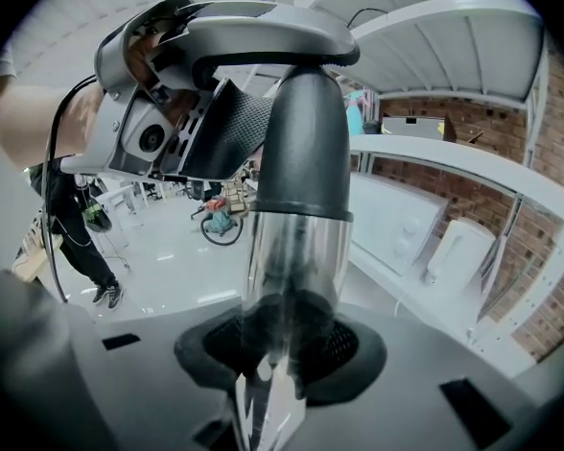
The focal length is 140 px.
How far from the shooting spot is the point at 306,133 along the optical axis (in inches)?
2.44

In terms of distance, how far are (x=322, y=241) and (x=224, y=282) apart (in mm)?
1344

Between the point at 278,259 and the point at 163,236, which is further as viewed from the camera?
the point at 163,236

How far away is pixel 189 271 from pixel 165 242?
2.648 feet

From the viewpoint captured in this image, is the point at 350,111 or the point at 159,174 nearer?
the point at 159,174

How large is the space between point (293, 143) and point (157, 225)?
116.18 inches

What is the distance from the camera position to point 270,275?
0.063 metres

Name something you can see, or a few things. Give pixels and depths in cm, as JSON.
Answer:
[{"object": "metal tube", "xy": [289, 264], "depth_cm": 6.1}]

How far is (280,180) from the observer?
0.210 feet

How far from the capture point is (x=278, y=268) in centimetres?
6.2

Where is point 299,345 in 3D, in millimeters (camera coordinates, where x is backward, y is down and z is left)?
(-61, 62, -9)

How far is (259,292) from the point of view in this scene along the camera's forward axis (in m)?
0.065

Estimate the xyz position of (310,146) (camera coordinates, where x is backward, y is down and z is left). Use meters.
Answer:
(-0.062, -0.037, -0.013)

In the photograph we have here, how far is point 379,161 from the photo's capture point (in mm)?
907

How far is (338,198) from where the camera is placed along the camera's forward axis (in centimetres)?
6.4

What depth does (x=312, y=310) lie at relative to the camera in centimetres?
6.2

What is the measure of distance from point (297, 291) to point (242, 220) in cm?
217.5

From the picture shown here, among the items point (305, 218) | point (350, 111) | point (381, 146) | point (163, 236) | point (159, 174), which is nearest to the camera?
point (305, 218)
